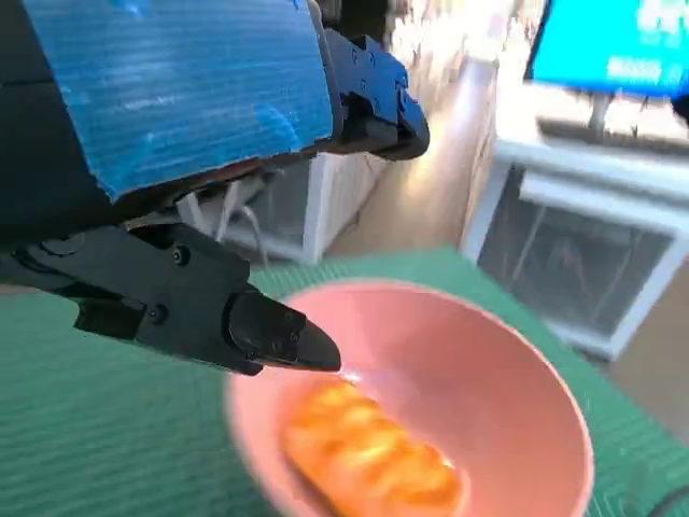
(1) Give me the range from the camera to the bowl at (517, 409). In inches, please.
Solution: Approximately 10.3 in
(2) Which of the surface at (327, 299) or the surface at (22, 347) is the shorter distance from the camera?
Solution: The surface at (327, 299)
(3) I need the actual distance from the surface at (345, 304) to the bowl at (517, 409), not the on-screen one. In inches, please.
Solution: Approximately 5.1 in
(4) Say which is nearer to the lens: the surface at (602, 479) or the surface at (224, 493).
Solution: The surface at (224, 493)
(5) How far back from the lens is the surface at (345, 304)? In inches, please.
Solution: Approximately 11.8 in
